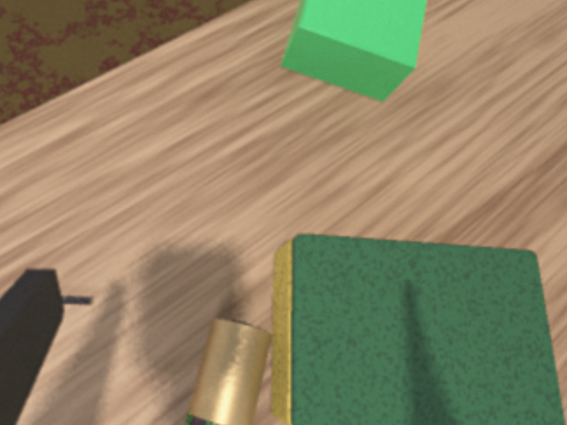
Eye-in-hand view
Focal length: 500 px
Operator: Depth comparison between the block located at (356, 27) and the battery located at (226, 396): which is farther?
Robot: The block
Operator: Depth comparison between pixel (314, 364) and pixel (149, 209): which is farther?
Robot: Pixel (149, 209)
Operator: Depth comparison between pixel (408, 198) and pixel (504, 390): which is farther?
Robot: Pixel (408, 198)
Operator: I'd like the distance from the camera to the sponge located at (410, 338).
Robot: Roughly 0.203 m
